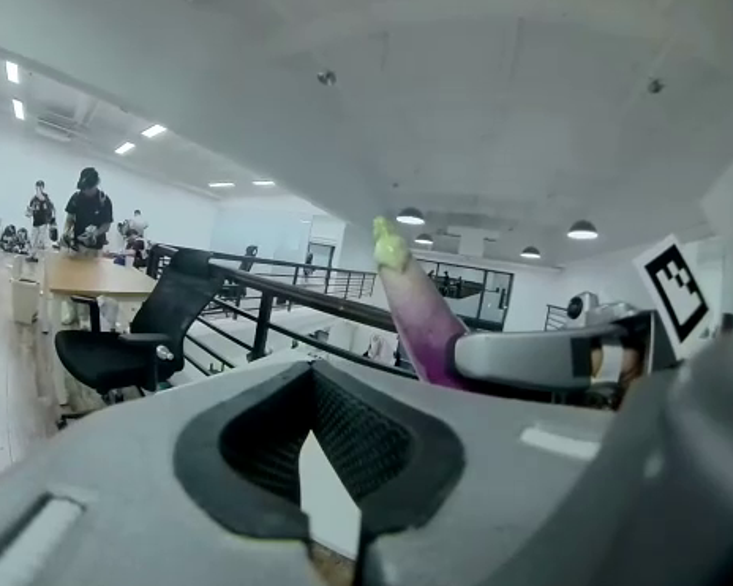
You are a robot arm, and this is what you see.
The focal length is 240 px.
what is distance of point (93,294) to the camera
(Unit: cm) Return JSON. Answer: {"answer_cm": 78.0}
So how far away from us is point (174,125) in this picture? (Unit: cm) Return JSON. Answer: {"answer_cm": 137.1}
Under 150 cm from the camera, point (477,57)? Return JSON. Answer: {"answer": false}
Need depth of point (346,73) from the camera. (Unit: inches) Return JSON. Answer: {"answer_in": 89.1}
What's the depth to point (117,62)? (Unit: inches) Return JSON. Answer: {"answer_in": 24.6}
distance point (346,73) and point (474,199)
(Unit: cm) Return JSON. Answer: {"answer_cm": 454.9}
